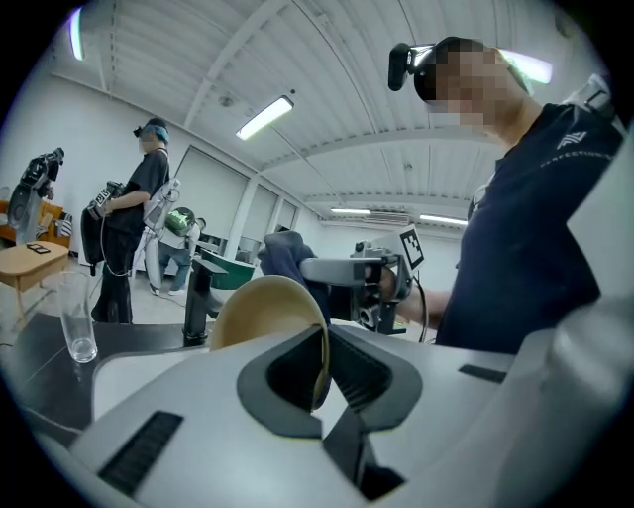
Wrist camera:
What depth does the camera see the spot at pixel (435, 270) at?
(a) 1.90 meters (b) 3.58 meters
(b)
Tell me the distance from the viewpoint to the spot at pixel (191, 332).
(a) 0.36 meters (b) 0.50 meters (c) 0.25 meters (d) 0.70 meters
(c)
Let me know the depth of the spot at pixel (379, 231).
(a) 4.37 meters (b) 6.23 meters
(a)
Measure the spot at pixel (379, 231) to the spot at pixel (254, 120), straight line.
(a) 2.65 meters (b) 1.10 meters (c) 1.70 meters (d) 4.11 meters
(d)
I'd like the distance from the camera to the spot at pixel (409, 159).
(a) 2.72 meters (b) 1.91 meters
(b)
